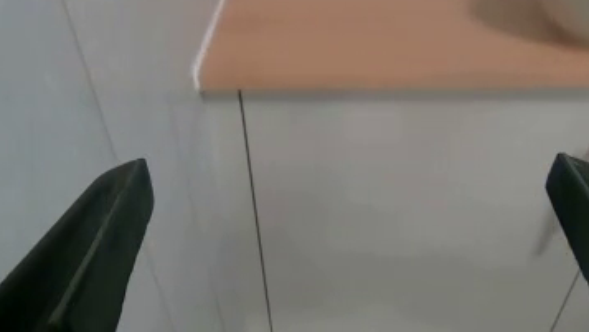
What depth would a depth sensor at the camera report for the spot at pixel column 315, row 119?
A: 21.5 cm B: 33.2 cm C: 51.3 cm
C
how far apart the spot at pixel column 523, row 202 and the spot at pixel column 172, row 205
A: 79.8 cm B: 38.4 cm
B
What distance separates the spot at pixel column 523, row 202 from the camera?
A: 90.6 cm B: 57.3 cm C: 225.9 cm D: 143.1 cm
B
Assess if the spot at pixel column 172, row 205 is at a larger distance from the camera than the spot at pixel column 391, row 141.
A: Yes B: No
B
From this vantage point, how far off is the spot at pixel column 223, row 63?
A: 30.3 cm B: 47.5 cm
B
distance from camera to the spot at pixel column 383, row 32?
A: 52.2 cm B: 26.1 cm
A
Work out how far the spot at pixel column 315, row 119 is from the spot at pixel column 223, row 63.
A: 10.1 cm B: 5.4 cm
A
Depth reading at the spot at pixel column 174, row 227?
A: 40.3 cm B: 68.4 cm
A
